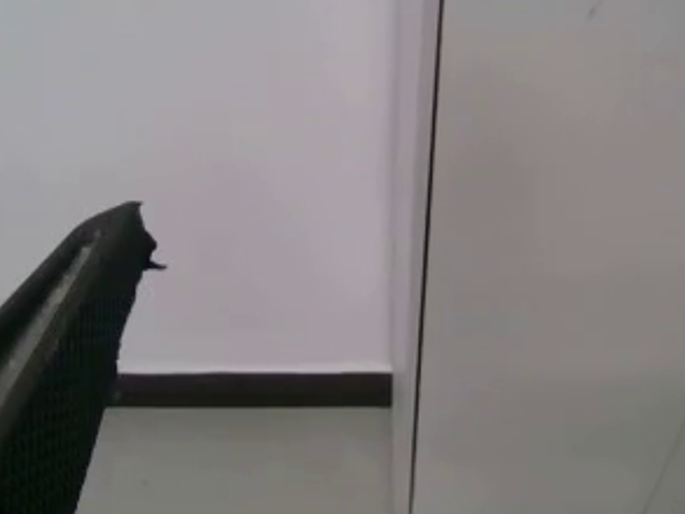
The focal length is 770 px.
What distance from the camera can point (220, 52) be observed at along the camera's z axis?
0.79m

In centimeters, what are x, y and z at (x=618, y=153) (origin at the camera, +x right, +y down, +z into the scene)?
(18.6, -7.0, 50.8)

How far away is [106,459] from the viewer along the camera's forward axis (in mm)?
1076

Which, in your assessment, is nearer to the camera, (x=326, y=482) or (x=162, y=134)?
(x=162, y=134)

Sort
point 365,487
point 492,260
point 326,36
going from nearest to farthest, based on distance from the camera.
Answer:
point 492,260 → point 326,36 → point 365,487

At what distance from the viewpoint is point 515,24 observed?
44.5cm

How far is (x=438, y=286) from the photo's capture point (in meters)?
0.58

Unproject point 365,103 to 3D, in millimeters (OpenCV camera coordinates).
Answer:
(25, -164, 820)

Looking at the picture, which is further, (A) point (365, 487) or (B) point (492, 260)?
(A) point (365, 487)

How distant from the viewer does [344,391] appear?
3.691ft

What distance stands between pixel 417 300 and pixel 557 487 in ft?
1.07

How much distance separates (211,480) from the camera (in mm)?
1064

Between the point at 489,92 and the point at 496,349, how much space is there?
247mm

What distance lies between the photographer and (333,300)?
1014mm

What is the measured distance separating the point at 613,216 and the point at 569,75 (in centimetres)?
12.5

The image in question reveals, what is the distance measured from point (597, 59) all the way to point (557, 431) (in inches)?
15.32

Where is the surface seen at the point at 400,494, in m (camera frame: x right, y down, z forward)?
(0.062, 0.250, 0.800)

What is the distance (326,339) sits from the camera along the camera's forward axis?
3.488ft

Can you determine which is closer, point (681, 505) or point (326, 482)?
point (681, 505)

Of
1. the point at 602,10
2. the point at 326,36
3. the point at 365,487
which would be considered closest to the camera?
the point at 602,10

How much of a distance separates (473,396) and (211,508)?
0.51 m

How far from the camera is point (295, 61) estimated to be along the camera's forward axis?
790 millimetres

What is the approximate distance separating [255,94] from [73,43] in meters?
0.19
